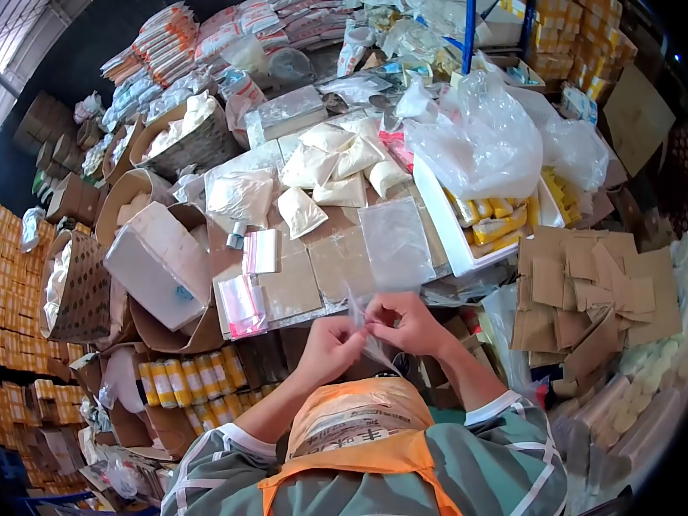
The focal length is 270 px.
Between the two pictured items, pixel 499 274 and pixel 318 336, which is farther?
pixel 499 274

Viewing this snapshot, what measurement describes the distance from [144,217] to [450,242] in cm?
127.5

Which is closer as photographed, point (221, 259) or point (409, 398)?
point (409, 398)

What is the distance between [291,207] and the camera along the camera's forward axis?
1002mm

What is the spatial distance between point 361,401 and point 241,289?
2.155 feet

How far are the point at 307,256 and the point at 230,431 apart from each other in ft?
2.453

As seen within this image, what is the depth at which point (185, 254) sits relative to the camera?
110.3 cm

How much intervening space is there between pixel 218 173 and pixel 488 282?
1341mm

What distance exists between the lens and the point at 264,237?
1.024m

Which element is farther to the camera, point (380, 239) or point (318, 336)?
point (380, 239)

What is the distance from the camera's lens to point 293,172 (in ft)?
3.370

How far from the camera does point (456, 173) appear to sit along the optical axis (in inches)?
26.88

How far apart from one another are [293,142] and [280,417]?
1142 millimetres

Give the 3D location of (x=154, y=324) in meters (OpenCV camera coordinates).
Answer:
(-1.002, 0.379, 1.120)

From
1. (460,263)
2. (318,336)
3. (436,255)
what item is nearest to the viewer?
(318,336)

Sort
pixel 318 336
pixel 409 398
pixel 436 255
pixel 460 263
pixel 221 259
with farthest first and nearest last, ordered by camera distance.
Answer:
pixel 221 259 > pixel 436 255 > pixel 460 263 > pixel 409 398 > pixel 318 336

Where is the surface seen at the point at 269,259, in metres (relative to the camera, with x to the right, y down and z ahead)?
(-0.290, 0.006, 1.006)

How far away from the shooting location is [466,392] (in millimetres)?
357

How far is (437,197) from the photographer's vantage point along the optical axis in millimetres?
826

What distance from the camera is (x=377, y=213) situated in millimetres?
981

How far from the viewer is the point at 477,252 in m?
0.792

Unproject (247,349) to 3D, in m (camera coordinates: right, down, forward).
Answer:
(-0.577, 0.568, 1.466)

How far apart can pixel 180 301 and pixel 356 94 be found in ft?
4.779
